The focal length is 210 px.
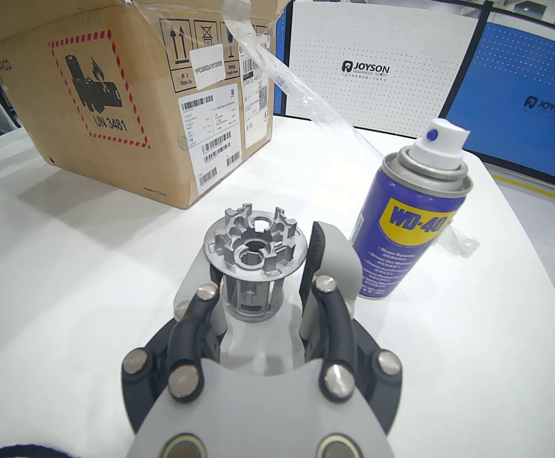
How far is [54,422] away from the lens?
10.0cm

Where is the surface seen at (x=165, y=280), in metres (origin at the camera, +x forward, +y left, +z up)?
(0.164, 0.080, -0.038)

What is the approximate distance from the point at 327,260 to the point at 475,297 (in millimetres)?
154

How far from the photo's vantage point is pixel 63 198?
24.1cm

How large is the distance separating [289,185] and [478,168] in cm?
32.9

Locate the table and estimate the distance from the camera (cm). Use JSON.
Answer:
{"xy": [86, 259], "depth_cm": 17.7}

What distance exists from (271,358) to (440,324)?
0.120 metres

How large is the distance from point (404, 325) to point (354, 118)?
2387 millimetres

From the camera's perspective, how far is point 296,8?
1649 mm

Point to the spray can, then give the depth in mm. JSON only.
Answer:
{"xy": [407, 226], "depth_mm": 103}

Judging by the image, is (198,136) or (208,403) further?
(198,136)

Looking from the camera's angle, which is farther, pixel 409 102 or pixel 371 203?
pixel 409 102

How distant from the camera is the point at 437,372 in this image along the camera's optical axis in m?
0.119

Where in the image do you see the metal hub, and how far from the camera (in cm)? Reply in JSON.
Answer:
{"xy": [253, 245], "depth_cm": 11.2}

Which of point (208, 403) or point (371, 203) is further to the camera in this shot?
point (371, 203)

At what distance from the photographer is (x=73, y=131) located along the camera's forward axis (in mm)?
218

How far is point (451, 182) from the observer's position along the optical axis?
90 millimetres

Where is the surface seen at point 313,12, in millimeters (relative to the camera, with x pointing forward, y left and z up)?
(1617, -392, 1880)

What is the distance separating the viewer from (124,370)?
66mm

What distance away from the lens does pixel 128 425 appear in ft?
0.337
